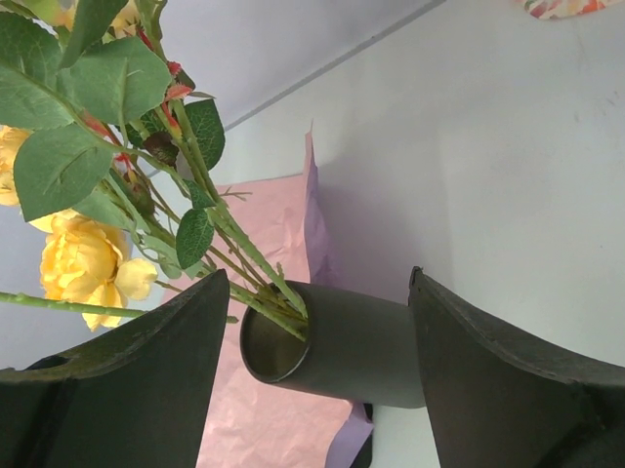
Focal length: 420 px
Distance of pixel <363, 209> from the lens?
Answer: Approx. 21.8in
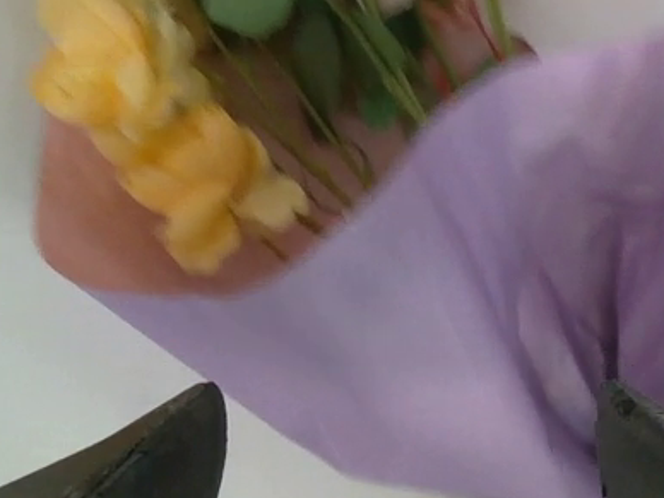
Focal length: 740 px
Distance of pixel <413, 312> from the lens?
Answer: Approx. 8.2in
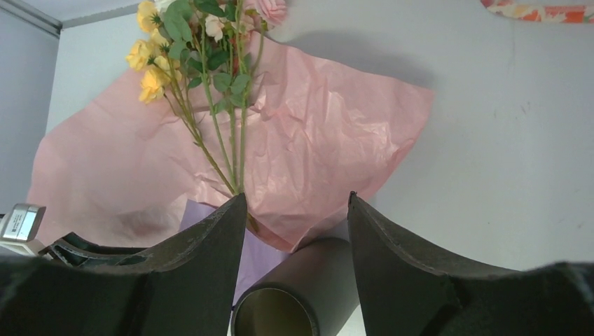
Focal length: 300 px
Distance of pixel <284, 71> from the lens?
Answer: Approx. 18.3in
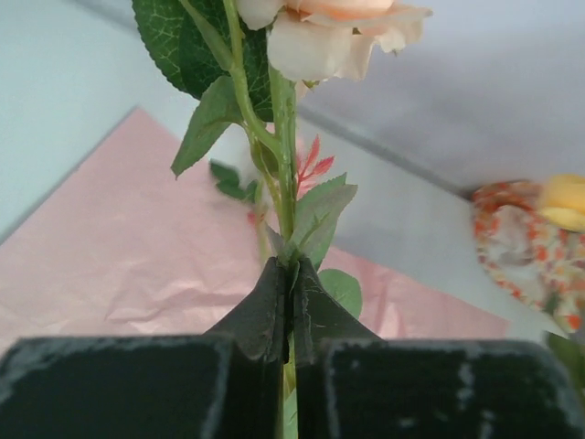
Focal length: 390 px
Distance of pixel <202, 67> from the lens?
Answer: Approx. 4.5in
